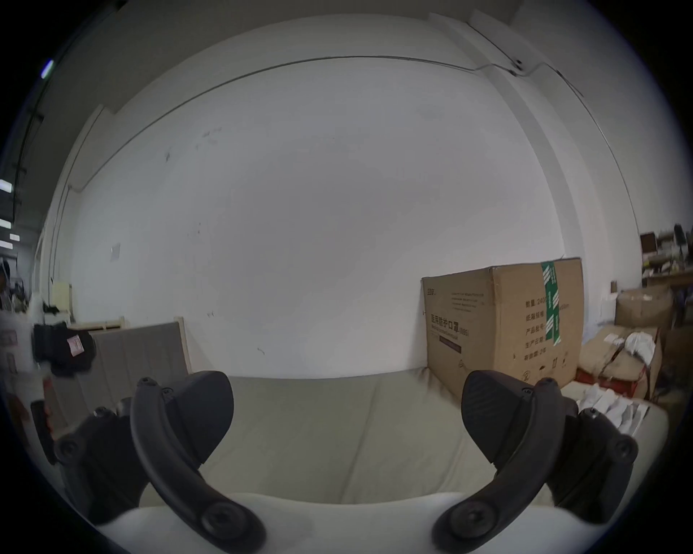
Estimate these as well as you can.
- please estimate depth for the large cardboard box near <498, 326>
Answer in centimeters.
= 44.9
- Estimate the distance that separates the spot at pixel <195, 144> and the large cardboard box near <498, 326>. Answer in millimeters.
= 2234
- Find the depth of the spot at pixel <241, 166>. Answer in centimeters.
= 113.9
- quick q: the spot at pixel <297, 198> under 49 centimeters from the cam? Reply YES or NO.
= NO
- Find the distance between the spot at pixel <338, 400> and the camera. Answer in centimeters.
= 77.3
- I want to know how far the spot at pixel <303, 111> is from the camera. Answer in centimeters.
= 115.6
